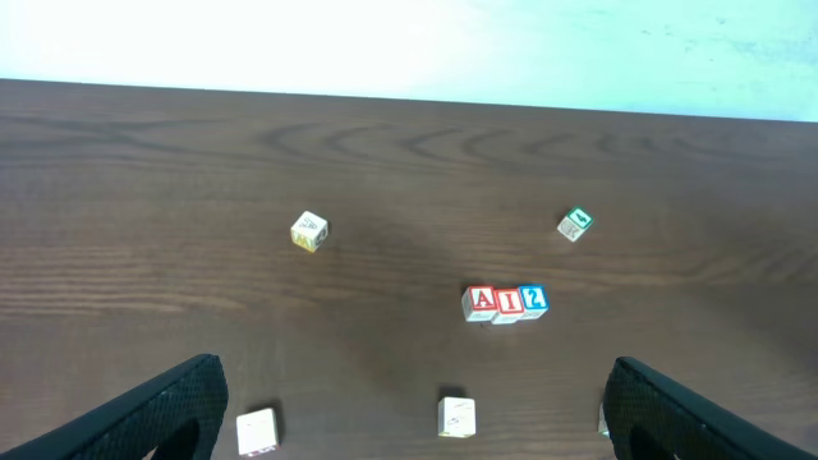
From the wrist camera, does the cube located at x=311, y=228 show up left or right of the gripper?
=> Left.
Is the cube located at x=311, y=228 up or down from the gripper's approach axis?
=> Down.
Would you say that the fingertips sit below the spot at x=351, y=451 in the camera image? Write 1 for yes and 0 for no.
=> 0.
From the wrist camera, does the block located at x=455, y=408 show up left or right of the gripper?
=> Right.
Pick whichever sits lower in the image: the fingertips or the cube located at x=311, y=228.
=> The fingertips.
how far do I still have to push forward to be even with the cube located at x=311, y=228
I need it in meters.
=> About 0.352 m.
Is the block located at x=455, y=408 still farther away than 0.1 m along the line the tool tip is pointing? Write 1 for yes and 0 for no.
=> 1
